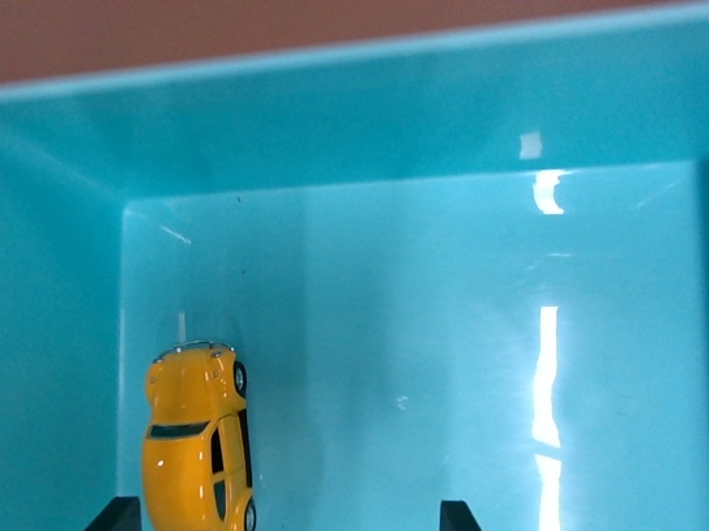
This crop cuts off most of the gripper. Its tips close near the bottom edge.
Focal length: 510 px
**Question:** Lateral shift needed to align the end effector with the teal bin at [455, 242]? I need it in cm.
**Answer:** 7.2cm to the right

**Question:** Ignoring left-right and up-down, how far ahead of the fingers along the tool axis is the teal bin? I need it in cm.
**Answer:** 8.2cm

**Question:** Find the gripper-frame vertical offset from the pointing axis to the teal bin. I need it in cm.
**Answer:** 9.2cm up

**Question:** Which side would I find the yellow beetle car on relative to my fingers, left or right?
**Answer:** left

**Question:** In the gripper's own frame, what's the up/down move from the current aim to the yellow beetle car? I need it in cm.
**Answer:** 0.4cm up

